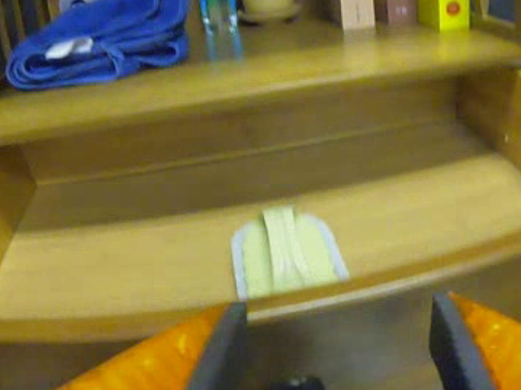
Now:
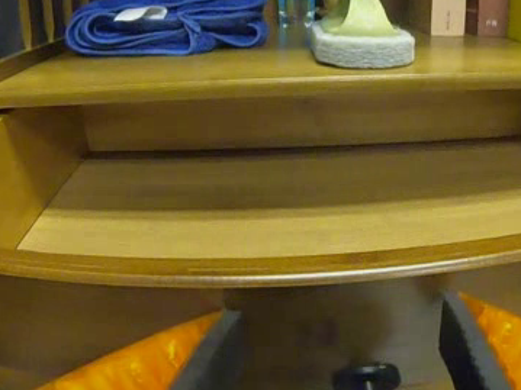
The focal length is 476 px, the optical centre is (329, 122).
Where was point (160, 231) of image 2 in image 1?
[116, 241]
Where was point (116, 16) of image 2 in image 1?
[47, 53]
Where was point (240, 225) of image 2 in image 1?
[184, 228]
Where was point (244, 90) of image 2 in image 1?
[164, 112]
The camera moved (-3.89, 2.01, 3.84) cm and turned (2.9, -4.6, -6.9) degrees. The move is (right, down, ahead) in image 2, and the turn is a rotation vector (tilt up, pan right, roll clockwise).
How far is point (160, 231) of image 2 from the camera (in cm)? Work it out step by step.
In image 1: (116, 241)
Lens distortion: too large to triangulate
Depth by eye ≈ 34.4 cm
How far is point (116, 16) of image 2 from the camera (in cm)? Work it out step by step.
In image 1: (47, 53)
Lens distortion: too large to triangulate
Depth by eye ≈ 38.2 cm
